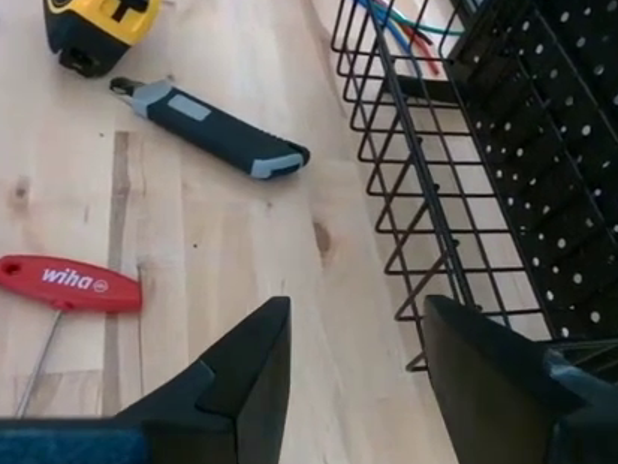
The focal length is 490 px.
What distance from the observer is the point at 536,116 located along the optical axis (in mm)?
329

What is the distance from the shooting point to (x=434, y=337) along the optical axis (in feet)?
0.315

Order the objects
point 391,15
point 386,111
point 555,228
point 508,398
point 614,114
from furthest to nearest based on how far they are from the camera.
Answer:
point 391,15, point 386,111, point 555,228, point 614,114, point 508,398

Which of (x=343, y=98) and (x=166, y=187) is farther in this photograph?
(x=343, y=98)

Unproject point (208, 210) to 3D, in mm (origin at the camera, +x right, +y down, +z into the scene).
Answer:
(-66, -14, 320)

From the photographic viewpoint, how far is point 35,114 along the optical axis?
12.62 inches

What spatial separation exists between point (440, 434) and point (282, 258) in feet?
0.471

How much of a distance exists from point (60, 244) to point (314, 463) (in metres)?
0.188

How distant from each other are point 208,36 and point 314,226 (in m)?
0.200

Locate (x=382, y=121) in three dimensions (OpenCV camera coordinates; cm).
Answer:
(6.3, -9.5, 41.6)

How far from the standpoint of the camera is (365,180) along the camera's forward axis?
37.6 centimetres

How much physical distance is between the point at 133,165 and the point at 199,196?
48mm

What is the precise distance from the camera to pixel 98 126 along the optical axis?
1.083 ft

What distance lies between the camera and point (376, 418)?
0.278 m

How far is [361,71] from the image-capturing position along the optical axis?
1.465ft

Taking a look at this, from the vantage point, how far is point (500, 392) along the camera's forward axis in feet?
0.229

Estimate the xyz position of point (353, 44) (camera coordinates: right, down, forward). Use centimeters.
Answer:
(4.3, -18.2, 46.8)

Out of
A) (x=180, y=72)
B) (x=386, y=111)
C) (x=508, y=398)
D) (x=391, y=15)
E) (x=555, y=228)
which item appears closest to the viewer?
(x=508, y=398)

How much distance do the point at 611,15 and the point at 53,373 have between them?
0.366m

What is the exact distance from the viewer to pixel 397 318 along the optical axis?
0.316 meters

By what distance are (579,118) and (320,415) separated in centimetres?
23.6

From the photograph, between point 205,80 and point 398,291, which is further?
point 205,80

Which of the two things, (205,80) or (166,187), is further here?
(205,80)
